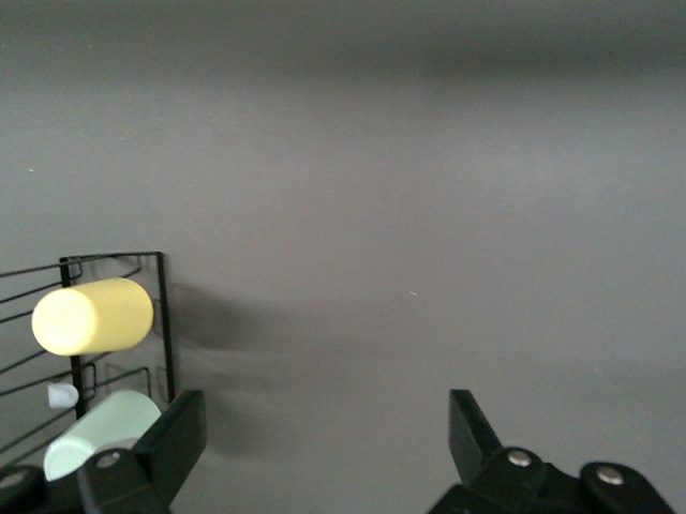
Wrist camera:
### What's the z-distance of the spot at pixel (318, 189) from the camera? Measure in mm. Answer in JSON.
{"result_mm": 464}

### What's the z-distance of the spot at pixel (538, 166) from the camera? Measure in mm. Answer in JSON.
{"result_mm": 432}

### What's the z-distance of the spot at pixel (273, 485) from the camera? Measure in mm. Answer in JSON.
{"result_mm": 514}

